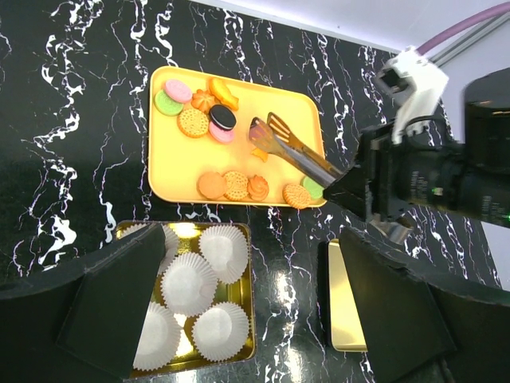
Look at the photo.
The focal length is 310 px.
Operator: Hey, the place where the orange cookie at pixel [296, 195] is: how would the green cookie at pixel [169, 107] have to move to get there, in the camera's left/right, up/down and forward/back? Report lengths in cm.
Robot: 19.8 centimeters to the right, 13.4 centimeters down, 3.9 centimeters forward
Operator: State whether the tray at pixel [179, 157] lies to the right or left of the orange cookie at pixel [296, 195] as seen in the image.
Robot: Left
Operator: Is 40 centimeters forward too short, in the sense that the gripper's fingertips would stop short of the tray at pixel [179, 157]? Yes or no?
Robot: No
